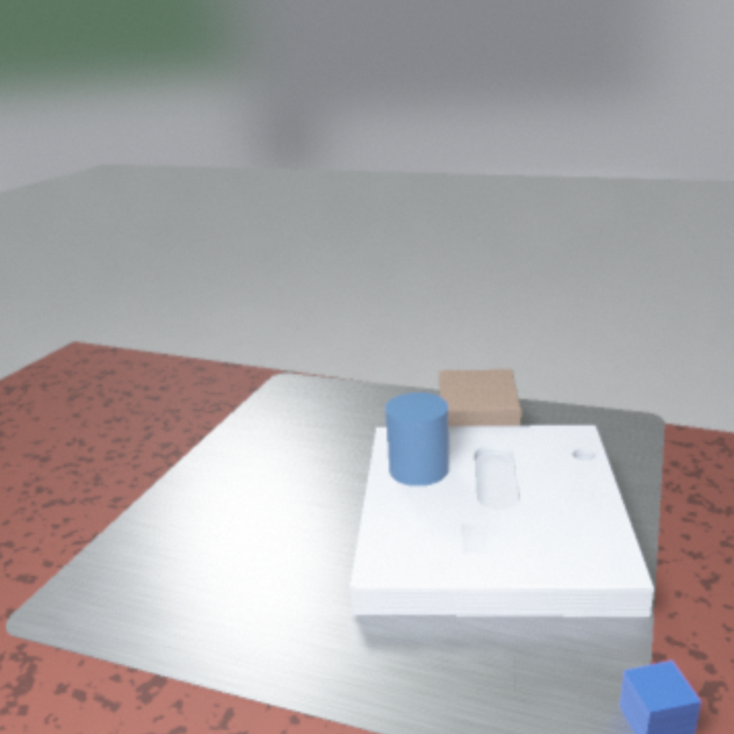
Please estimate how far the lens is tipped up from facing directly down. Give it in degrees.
65°
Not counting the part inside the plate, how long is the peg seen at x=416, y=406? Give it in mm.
52 mm
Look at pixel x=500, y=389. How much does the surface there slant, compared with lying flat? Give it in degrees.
0°
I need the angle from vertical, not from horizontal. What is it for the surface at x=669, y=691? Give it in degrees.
90°
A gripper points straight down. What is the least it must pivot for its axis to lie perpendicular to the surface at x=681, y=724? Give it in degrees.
90°
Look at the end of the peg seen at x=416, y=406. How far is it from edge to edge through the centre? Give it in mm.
45 mm
